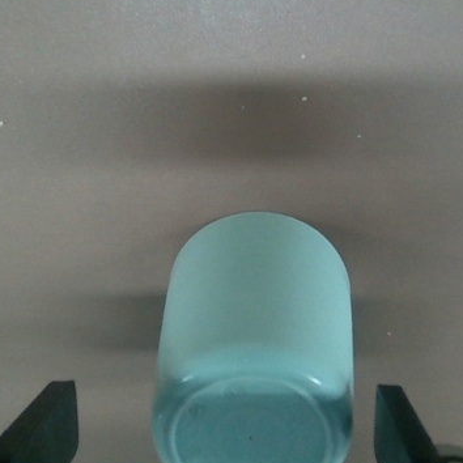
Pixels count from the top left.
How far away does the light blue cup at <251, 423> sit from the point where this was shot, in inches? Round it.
5
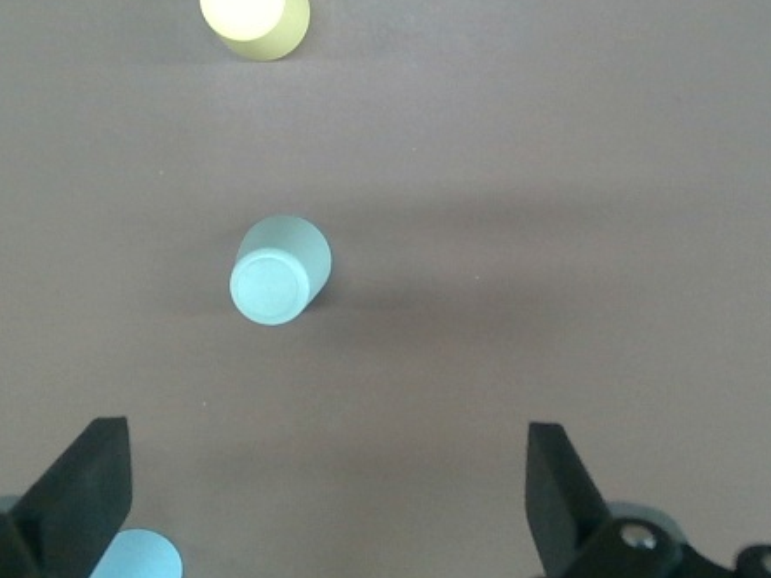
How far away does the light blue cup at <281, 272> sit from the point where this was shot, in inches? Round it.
19
